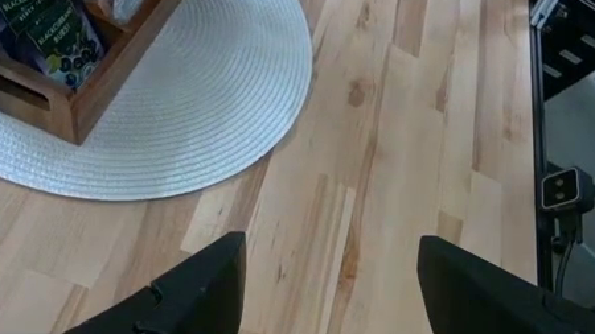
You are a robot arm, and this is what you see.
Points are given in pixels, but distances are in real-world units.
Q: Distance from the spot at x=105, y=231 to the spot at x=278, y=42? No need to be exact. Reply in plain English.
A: Straight-line distance, the spot at x=278, y=42 to the spot at x=105, y=231: 10 inches.
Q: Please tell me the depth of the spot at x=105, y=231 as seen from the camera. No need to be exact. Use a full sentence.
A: The camera sees the spot at x=105, y=231 at a depth of 12 inches.
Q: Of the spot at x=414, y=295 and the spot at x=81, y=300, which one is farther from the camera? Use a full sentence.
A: Between the spot at x=81, y=300 and the spot at x=414, y=295, the one lying at greater depth is the spot at x=414, y=295.
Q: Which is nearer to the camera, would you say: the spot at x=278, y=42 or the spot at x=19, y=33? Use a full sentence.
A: Comparing the spot at x=278, y=42 and the spot at x=19, y=33, the smaller distance from the camera belongs to the spot at x=19, y=33.
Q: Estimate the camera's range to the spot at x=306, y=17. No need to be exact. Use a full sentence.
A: Along the camera's viewing axis, the spot at x=306, y=17 is 19 inches out.
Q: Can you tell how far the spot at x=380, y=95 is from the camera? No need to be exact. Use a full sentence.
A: From the lens, the spot at x=380, y=95 is about 19 inches away.
